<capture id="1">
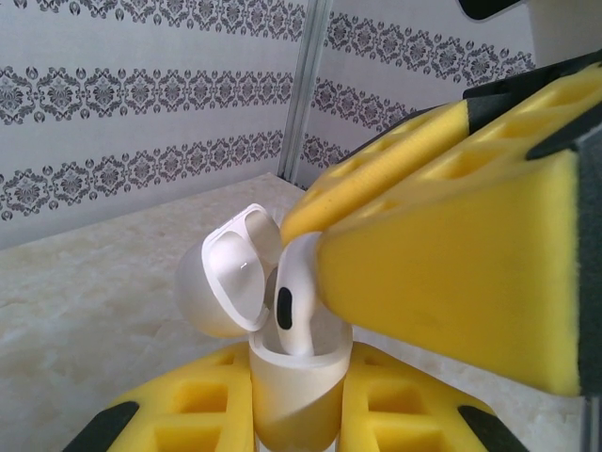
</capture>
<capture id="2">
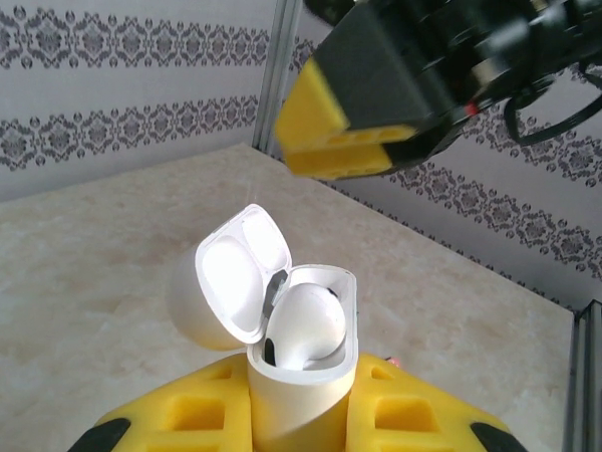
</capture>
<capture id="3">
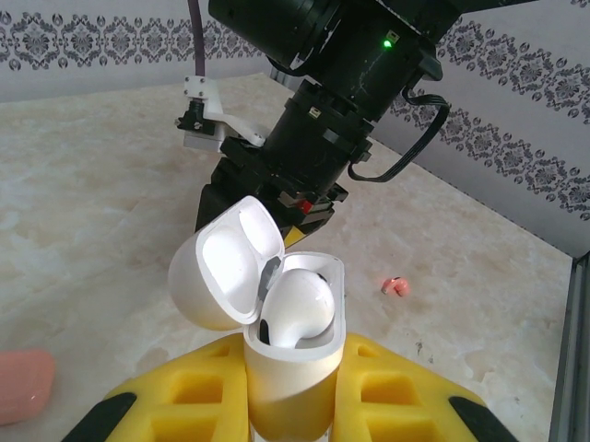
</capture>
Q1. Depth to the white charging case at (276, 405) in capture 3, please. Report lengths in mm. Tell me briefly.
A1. Maybe 72 mm.

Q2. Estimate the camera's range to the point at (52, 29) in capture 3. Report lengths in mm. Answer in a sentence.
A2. That's 479 mm.

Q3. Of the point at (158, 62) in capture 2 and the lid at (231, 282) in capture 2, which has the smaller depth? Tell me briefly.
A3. Going with the lid at (231, 282) in capture 2.

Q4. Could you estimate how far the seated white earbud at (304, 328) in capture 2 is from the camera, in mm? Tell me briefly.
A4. Looks like 73 mm.

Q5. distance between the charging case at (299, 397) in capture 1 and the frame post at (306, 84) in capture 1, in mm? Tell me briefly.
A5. About 869 mm apart.

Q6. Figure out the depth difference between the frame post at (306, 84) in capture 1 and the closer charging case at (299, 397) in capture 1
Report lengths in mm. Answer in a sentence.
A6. My estimate is 788 mm.

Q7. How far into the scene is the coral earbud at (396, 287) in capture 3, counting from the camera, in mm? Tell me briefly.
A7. Estimated at 404 mm.

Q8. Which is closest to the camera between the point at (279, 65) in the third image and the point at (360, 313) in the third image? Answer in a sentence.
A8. It's the point at (279, 65) in the third image.

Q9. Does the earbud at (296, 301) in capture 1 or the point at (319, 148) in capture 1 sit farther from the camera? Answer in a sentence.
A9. The point at (319, 148) in capture 1 lies farther out.

